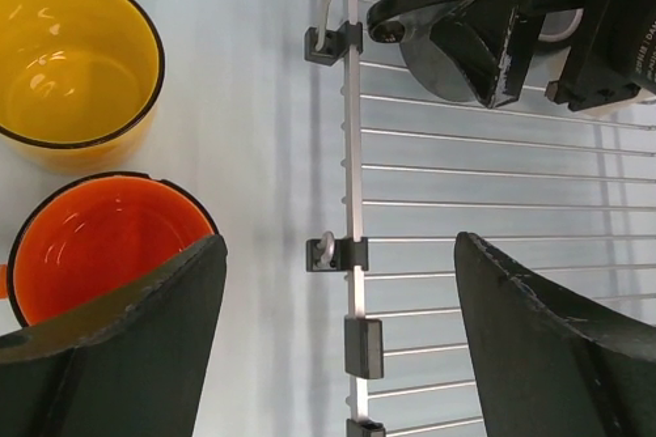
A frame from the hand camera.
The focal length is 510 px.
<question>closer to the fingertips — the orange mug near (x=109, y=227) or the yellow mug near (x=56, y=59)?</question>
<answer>orange mug</answer>
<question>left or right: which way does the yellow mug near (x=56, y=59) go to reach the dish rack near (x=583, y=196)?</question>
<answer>right</answer>
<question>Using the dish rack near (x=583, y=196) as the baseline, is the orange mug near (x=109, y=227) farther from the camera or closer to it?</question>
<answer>closer</answer>
